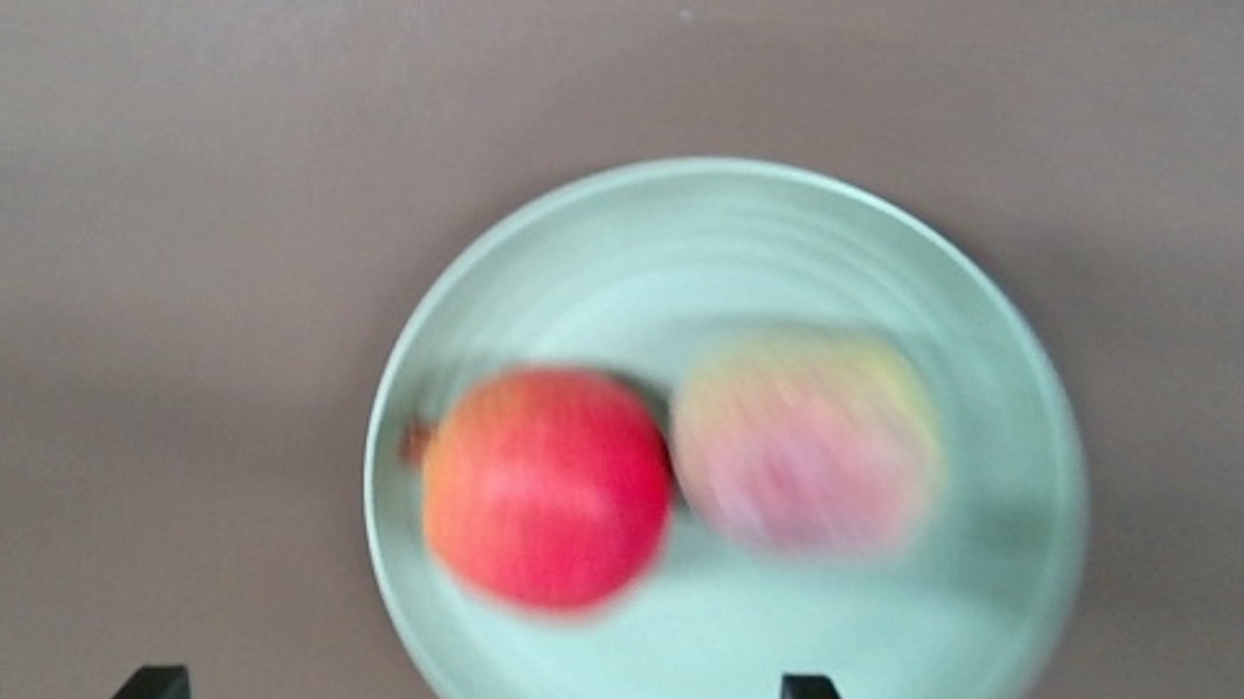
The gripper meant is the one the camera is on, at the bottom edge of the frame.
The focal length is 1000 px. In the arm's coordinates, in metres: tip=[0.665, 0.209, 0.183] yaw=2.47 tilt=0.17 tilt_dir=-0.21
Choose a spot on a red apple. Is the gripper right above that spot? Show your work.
Red apple: at (545, 468)
Where the gripper would land: (584, 457)
Gap right in the picture ≈ -0.010 m
Gap up in the picture ≈ -0.002 m
Picture right, in the arm's axes = (cos(yaw), sin(yaw)) = (cos(2.47), sin(2.47)) = (-0.783, 0.622)
Picture up, in the arm's axes = (-sin(yaw), cos(yaw)) = (-0.622, -0.783)
Move = gap right · picture right + gap up · picture up = -0.010 · (-0.783, 0.622) + (-0.002) · (-0.622, -0.783) = (0.009, -0.005) m
Target = tip + move = (0.665, 0.209) + (0.009, -0.005) = (0.674, 0.204) m
Length of the move = √(0.009² + (-0.005)²) = 0.010 m
Lined up (within 0.02 m)? 0.010 < 0.02, so yes
